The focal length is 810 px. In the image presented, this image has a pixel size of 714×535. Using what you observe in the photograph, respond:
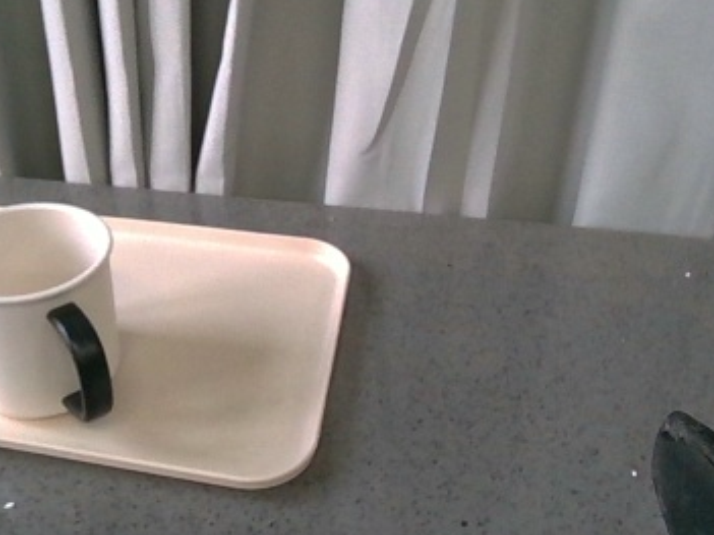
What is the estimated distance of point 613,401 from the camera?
0.481m

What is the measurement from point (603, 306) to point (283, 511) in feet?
0.903

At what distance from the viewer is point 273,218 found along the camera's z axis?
636 mm

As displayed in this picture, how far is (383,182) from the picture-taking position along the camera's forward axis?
631 millimetres

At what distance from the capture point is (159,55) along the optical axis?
0.586 meters

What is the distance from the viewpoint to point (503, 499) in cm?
41.3

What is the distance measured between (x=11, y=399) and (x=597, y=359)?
13.52 inches

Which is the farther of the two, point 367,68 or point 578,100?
point 578,100

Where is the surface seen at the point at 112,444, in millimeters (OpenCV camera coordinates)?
(-129, 94, 417)

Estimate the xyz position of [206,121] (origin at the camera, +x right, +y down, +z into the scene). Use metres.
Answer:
(-0.119, -0.116, 0.630)

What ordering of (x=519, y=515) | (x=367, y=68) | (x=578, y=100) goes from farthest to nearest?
(x=578, y=100) > (x=367, y=68) > (x=519, y=515)

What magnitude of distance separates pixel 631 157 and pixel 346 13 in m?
0.227

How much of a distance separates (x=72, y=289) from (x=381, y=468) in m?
0.181

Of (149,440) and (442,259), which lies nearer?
(149,440)

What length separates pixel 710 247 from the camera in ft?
2.086

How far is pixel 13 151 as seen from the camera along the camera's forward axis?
673 mm

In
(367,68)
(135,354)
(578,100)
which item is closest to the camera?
(135,354)

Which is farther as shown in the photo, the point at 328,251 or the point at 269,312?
the point at 328,251

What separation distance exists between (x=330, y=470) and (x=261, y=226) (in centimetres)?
25.2

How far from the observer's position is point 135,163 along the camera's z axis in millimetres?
647

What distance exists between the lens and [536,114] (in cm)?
61.2

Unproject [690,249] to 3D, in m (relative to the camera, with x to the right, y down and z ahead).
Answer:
(0.245, -0.014, 0.634)

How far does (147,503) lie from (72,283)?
11.4cm
